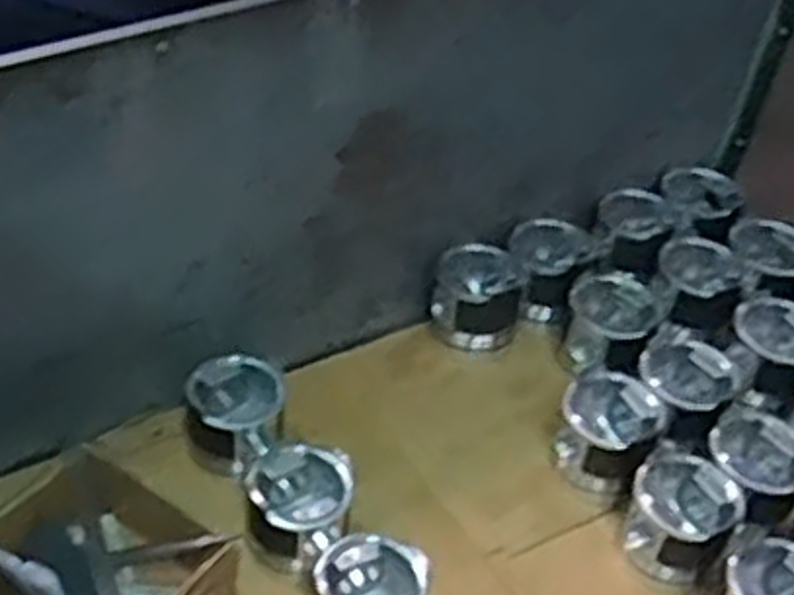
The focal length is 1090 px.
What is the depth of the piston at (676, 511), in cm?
105.4
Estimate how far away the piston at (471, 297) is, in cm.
123.6
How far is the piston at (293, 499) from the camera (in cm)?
105.9
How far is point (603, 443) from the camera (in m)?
1.081
